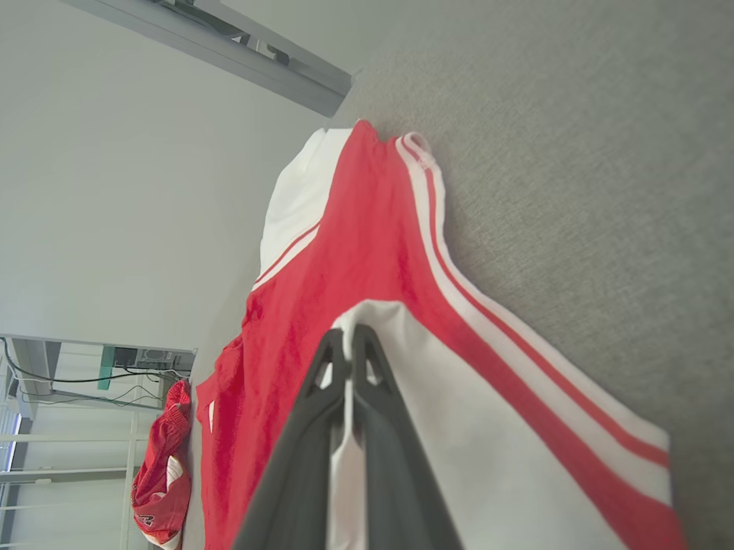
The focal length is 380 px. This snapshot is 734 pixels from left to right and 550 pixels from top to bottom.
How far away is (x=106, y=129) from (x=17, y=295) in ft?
1.80

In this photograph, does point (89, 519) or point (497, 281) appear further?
point (89, 519)

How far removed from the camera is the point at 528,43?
0.16m

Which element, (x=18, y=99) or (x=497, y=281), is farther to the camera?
(x=18, y=99)

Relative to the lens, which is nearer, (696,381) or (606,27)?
(696,381)

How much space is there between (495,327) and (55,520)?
2201mm

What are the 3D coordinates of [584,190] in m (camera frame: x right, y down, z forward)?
(0.072, -0.028, 0.128)

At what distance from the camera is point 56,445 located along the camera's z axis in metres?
1.55

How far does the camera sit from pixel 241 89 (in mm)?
530

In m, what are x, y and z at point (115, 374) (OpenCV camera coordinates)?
(-0.853, 0.340, 1.214)

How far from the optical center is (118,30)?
17.09 inches

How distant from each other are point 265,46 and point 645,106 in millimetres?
502

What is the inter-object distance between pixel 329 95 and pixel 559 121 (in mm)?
498

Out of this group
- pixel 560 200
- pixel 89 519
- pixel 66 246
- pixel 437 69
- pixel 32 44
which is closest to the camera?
pixel 560 200

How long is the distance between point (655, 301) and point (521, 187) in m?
0.06

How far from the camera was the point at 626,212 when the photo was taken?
116 mm

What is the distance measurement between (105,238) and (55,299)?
27.0 centimetres

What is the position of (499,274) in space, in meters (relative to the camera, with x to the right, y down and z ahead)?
(0.050, 0.000, 0.146)

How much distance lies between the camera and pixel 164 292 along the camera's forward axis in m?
0.92

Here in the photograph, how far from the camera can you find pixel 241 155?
0.63 m

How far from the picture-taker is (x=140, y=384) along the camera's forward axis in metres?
1.32

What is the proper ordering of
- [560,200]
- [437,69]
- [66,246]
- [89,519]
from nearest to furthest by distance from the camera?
[560,200] → [437,69] → [66,246] → [89,519]

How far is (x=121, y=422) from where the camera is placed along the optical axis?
1.72 m
